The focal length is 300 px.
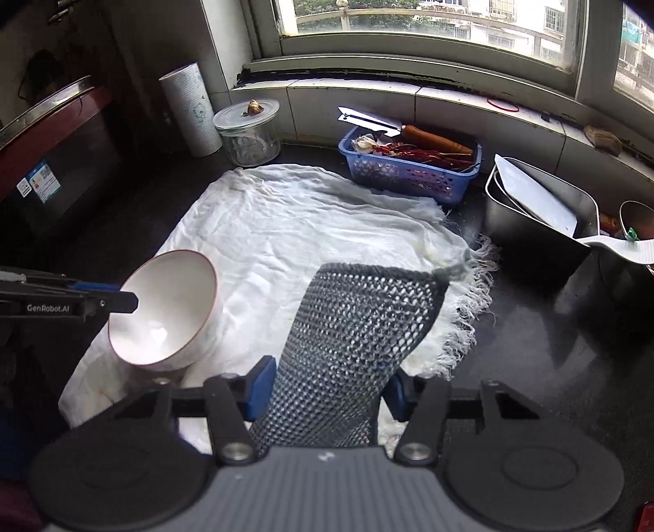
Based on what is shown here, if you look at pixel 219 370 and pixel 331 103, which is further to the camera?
pixel 331 103

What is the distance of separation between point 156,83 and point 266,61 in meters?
0.228

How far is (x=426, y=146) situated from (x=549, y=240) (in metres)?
0.189

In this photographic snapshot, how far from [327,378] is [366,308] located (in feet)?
0.084

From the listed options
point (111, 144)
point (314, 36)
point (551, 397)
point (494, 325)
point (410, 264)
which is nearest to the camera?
point (551, 397)

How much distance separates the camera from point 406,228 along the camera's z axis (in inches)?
12.23

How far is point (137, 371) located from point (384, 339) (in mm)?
269

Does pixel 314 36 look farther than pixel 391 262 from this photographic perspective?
Yes

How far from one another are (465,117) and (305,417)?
37.7 cm

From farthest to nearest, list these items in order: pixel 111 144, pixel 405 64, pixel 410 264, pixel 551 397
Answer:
pixel 111 144, pixel 405 64, pixel 410 264, pixel 551 397

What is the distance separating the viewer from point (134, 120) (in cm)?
46.4

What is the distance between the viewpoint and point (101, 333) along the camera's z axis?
28.4 cm

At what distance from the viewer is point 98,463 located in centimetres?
4.1

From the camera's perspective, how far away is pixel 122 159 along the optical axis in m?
0.457

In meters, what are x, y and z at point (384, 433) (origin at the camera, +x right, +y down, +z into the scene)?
(0.041, 0.102, 0.196)

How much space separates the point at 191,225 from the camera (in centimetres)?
37.0

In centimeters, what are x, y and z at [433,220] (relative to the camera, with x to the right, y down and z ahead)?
(11.2, -7.2, 30.3)

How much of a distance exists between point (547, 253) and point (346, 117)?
11.77 inches

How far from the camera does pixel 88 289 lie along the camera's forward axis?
194 millimetres

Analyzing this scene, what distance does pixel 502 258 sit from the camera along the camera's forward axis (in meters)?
0.273

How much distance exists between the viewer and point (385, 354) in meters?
0.091

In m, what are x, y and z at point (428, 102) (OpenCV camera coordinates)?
(0.128, -0.234, 0.317)

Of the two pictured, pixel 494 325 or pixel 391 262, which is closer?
pixel 494 325
